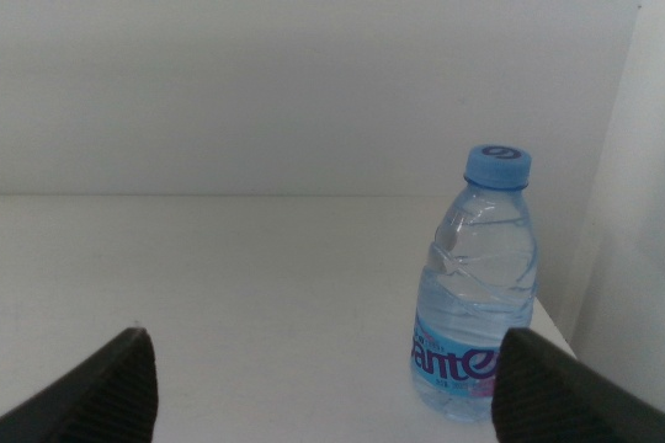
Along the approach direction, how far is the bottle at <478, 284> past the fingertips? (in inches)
6.6

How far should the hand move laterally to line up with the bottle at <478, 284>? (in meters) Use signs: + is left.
-0.089

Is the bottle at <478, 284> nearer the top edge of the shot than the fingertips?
yes

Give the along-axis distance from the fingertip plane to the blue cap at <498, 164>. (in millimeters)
166

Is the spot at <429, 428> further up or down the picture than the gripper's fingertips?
down

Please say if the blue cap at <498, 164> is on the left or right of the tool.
right

